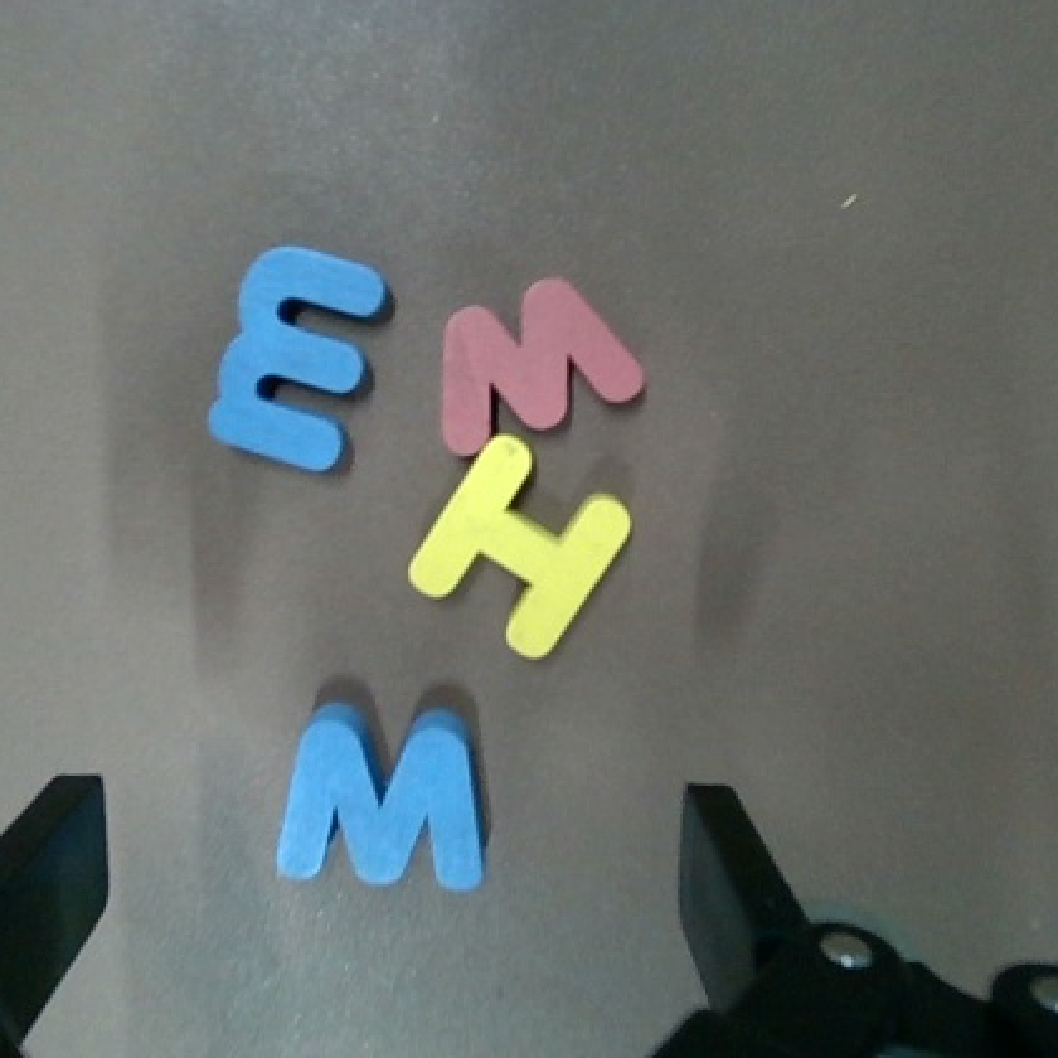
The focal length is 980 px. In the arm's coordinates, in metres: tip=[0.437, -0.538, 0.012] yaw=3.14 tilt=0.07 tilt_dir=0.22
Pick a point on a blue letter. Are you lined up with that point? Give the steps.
Blue letter: pixel (338, 792)
Going straight down, the gripper lands at: (404, 798)
Error right in the picture ≈ -0.012 m
Error up in the picture ≈ 0.001 m
Picture right, in the arm's axes = (cos(yaw), sin(yaw)) = (cos(3.14), sin(3.14)) = (-1.000, 0.002)
Picture up, in the arm's axes = (-sin(yaw), cos(yaw)) = (-0.002, -1.000)
Move = error right × picture right + error up × picture up = -0.012 × (-1.000, 0.002) + 0.001 × (-0.002, -1.000) = (0.012, -0.001) m
New position = tip + move = (0.437, -0.538) + (0.012, -0.001) = (0.449, -0.539) m
Length of the move = √(0.012² + (-0.001)²) = 0.012 m
Lined up (within 0.02 m)? 0.012 < 0.02, so yes
